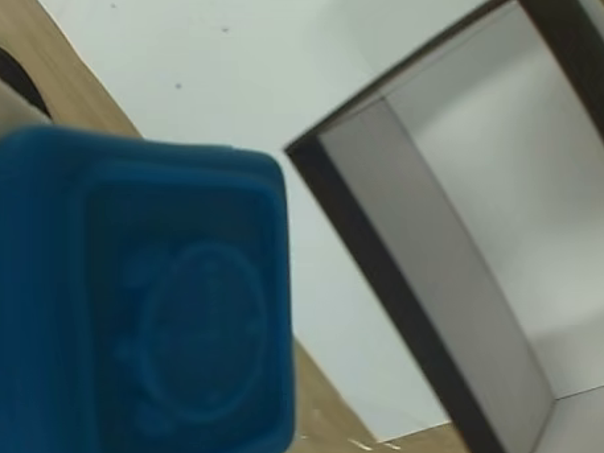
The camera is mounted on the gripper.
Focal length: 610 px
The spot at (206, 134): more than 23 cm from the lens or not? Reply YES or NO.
YES
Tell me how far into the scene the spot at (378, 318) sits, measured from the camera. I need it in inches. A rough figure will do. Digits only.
19
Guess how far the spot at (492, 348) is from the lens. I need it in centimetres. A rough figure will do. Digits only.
39
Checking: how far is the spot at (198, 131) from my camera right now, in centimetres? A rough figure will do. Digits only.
48
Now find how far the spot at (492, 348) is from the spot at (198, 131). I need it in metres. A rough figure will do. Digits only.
0.28
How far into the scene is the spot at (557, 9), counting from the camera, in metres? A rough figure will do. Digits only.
0.29
